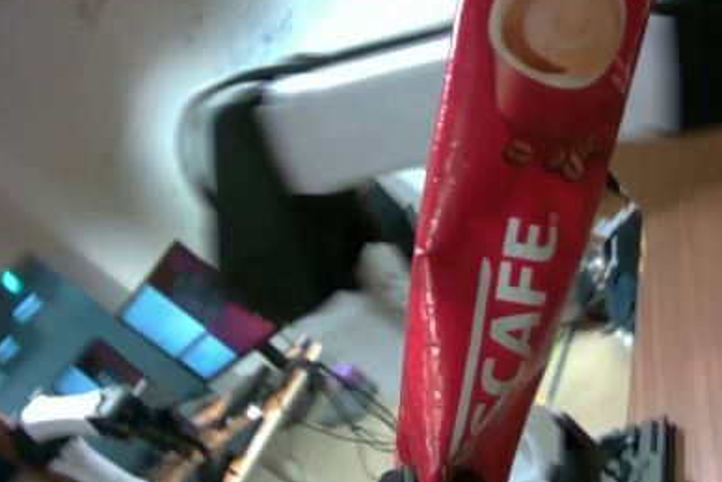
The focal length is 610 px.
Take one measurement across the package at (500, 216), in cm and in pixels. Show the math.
True size ≈ 2.3 cm
Edges: (424, 196), (584, 238)
Size in pixels = sqrt((584 - 424)^2 + (238 - 196)^2) = 165 px
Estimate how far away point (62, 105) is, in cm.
304.0
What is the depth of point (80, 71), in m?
2.894
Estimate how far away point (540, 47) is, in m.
0.079
